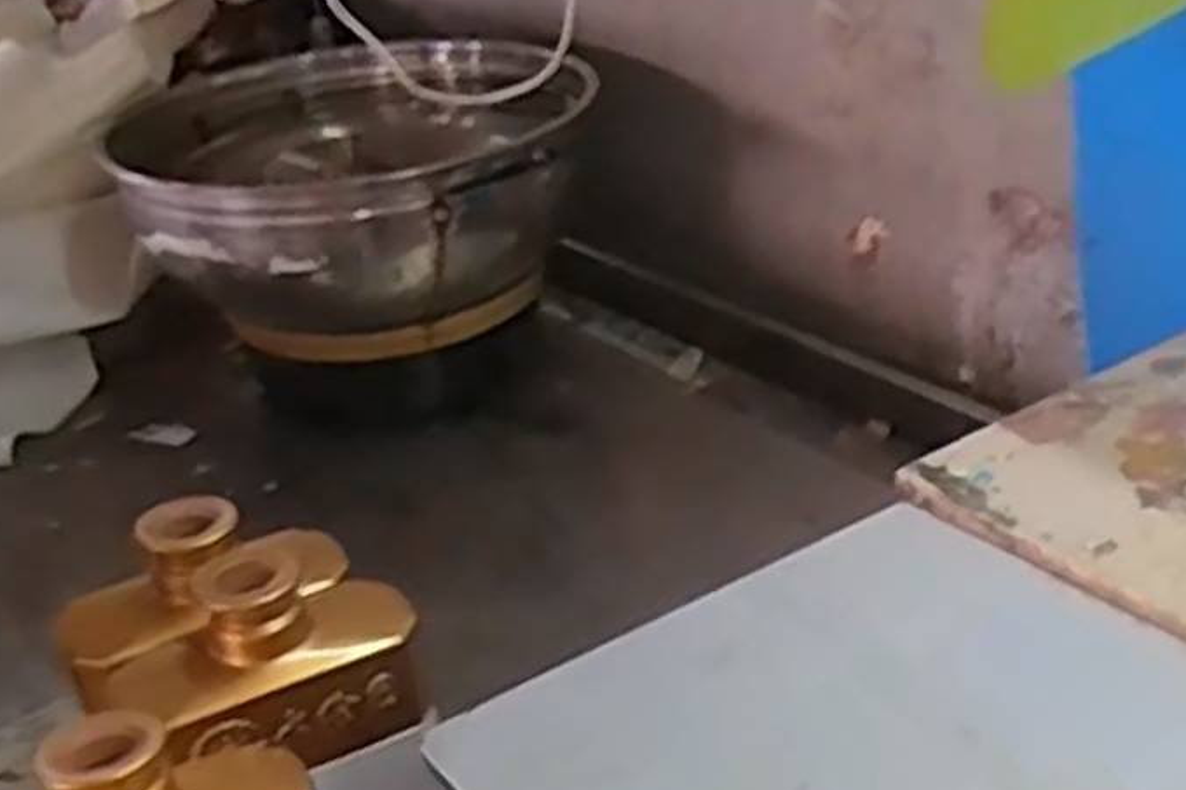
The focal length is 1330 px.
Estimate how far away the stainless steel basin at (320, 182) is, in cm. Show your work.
Endpoints: (104, 149), (598, 93)
Actual span ≈ 33.7 cm
Span in pixels = √((598 − 104)² + (149 − 93)²) = 497 px
Depth = focal length × actual span / span in pixels = 1330 × 33.7 / 497 = 90.2 cm
